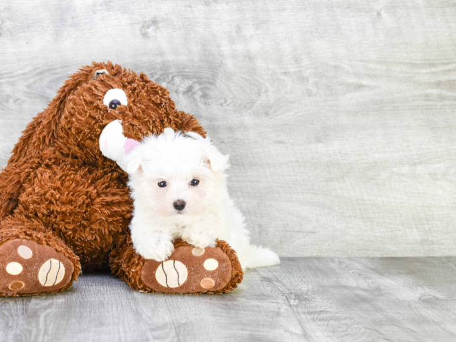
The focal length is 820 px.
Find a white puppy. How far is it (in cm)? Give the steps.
Pixel: (184, 198)
Edges: (136, 146), (249, 267)
Apparent size = √((249 - 136)² + (267 - 146)²) = 166 px
Actual size ≈ 22.0 cm
Distance = focal length · actual size / apparent size = 820 · 22.0 / 166 = 108.7 cm
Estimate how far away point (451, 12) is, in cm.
139.3
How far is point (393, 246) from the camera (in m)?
1.42
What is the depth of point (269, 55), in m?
1.38
